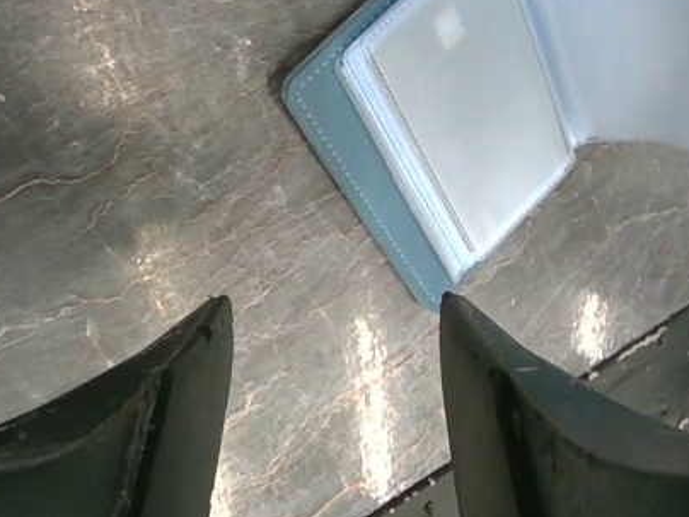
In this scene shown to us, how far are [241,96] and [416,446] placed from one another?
15.9 centimetres

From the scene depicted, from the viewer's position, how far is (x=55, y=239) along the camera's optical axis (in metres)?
0.152

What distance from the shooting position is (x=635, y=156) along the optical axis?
0.285 m

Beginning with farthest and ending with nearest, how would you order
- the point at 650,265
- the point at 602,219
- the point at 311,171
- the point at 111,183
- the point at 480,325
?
the point at 650,265
the point at 602,219
the point at 311,171
the point at 111,183
the point at 480,325

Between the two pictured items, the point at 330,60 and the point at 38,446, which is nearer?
the point at 38,446

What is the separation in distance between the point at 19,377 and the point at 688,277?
1.081ft

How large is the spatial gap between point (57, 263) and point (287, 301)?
0.222 ft

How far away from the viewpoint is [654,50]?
19.8cm

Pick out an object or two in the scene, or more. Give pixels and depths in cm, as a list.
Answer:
- holder (350, 144): 18.3 cm

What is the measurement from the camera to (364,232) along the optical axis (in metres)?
0.208

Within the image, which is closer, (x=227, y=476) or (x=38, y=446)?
(x=38, y=446)

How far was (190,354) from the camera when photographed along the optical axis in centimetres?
10.8

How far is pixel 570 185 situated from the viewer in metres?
0.264

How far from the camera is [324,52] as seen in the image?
17.3cm

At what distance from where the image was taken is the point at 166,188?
16.4 cm

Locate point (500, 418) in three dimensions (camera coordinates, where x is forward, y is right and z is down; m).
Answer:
(0.090, 0.021, 0.021)

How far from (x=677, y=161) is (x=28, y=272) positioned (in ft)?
0.924

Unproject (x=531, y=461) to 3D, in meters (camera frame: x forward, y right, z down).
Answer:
(0.077, 0.021, 0.023)
